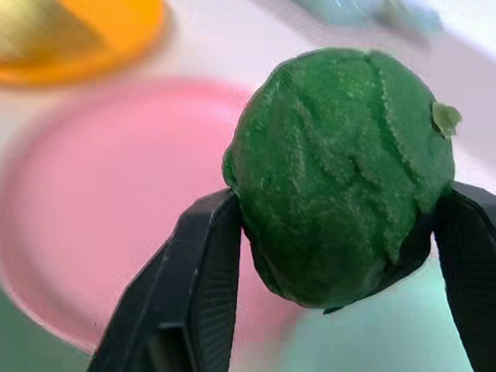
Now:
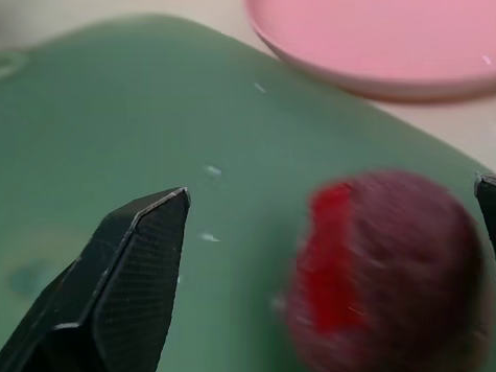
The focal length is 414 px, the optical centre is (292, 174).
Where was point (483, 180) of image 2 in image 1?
on the gripper
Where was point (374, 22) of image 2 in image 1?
[150, 216]
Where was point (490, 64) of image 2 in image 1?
hidden
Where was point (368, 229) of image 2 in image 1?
moved
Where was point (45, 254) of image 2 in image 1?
out of view
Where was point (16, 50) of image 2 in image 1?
out of view
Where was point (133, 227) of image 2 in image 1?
on the gripper
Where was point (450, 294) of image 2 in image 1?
moved
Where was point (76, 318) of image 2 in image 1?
on the gripper
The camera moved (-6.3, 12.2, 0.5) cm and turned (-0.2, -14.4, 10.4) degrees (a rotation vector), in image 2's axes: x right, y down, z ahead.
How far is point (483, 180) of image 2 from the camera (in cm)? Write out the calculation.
Same point in image 1: it moves with the camera, so can't triangulate
Estimated depth ≈ 9.7 cm
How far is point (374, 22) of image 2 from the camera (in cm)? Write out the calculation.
Same point in image 1: (150, 216)
Lens distortion: small
Corrected for the turn = (150, 216) rotated by (0.2, 14.4, -10.4) degrees = (268, 227)
Disparity in y = 227 − 22 = 205 px
Pixels from centre = 227 − 174 = 53 px
Depth = (focal length × move down − pixels from centre × move ahead) / disparity = (414 × 12.2 − 53 × 0.5) / 205 = (5050.8 − 26.5) / 205 = 5024.3 / 205 = 24.5 cm
